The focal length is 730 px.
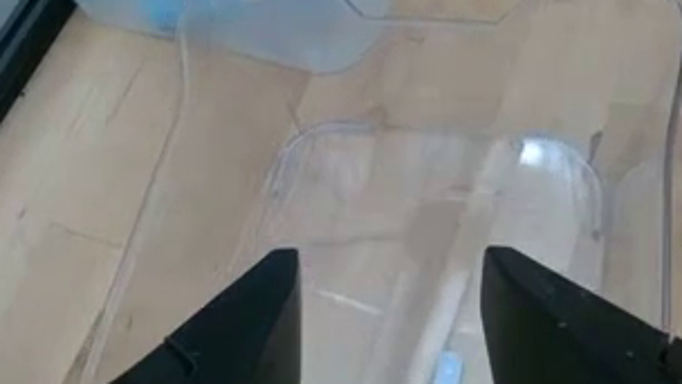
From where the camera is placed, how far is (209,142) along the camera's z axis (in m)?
0.36

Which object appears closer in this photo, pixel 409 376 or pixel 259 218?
pixel 409 376

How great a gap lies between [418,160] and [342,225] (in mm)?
46

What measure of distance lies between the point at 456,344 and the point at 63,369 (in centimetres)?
17.0

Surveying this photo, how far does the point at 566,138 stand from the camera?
0.32 m

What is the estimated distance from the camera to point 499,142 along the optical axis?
1.072 ft

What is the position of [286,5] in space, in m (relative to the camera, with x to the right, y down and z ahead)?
(-0.025, -0.085, 0.326)

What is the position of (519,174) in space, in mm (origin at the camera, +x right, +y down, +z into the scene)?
(77, -8, 318)

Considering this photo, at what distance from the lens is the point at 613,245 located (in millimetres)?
297

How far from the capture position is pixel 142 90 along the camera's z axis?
1.243 feet

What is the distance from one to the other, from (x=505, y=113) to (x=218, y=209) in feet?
0.46

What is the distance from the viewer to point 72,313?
1.087 ft

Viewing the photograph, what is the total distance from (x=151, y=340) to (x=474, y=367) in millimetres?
138

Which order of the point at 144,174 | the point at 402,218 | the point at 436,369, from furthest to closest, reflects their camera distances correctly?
1. the point at 144,174
2. the point at 402,218
3. the point at 436,369

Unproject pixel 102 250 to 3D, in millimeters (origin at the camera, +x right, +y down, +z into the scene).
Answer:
(-113, 27, 342)

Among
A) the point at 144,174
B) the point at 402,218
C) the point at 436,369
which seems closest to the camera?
the point at 436,369

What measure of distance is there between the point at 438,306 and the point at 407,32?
14.0cm

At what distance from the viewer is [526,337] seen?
0.289ft

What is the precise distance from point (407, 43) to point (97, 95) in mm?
166

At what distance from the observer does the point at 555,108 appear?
0.33 m

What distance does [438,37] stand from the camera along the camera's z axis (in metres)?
0.36

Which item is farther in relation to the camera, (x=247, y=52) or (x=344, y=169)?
(x=247, y=52)

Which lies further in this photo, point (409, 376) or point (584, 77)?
point (584, 77)
